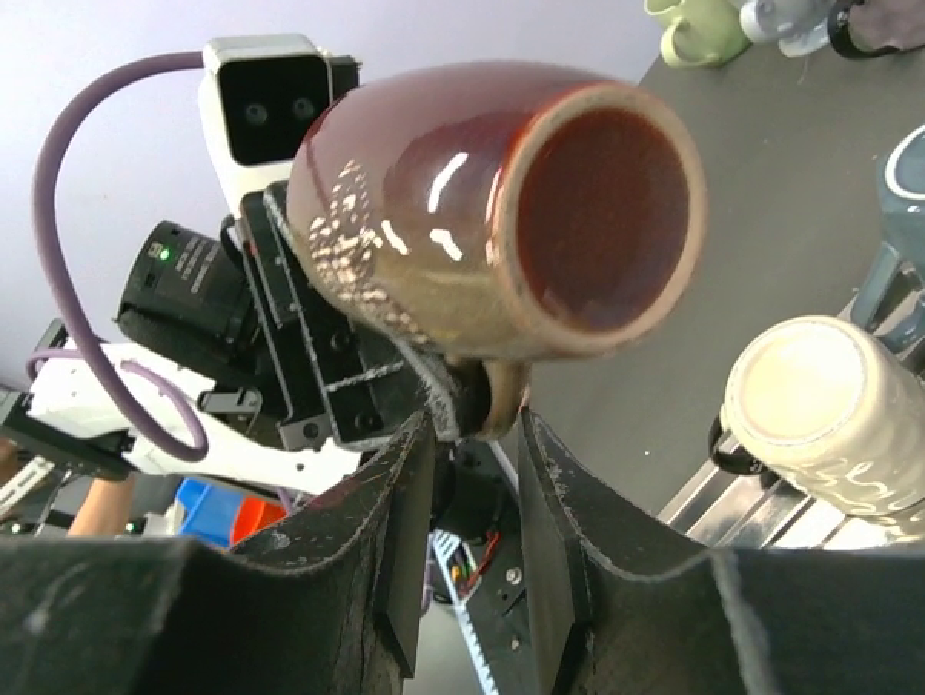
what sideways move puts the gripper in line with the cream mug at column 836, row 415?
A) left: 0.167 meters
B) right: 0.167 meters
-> B
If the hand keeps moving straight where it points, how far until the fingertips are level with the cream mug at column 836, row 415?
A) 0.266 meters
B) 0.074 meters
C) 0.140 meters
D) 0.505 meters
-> B
